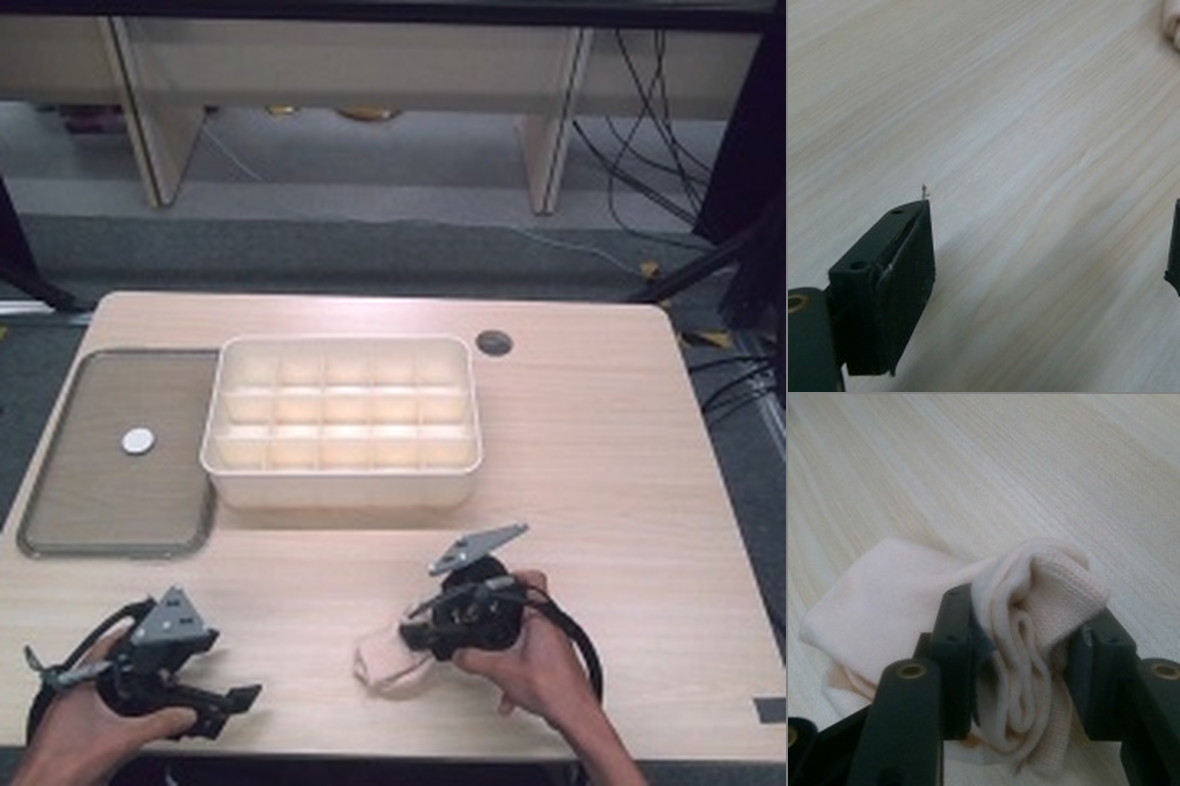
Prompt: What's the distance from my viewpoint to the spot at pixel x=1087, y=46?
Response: 15.2 cm

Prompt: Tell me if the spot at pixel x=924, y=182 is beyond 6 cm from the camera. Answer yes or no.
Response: yes

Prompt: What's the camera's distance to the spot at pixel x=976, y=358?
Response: 10.5 cm

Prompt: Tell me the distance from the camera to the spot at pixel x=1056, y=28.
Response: 15.5 cm

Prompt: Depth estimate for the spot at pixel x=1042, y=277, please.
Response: 11.4 cm

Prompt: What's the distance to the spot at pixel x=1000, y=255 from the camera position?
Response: 11.7 cm

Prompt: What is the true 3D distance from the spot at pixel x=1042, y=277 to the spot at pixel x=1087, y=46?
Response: 10.3 cm

